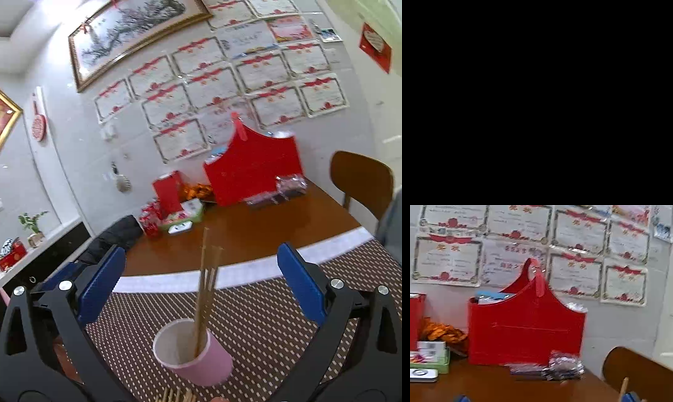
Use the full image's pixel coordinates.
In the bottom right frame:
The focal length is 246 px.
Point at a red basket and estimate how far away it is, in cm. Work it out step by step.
Position in the image: (527, 326)
Opposite edges: (467, 313), (586, 313)
Size in the image = 586 - 467 = 119 px
Real size: about 41.6 cm
Depth = focal length * real size / size in the image = 246 * 41.6 / 119 = 86.0 cm
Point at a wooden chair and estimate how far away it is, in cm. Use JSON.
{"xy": [646, 382], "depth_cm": 84.1}
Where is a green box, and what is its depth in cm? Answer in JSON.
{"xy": [444, 368], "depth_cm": 69.6}
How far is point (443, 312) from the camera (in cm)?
90.9
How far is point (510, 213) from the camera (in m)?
0.896
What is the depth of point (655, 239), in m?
1.151
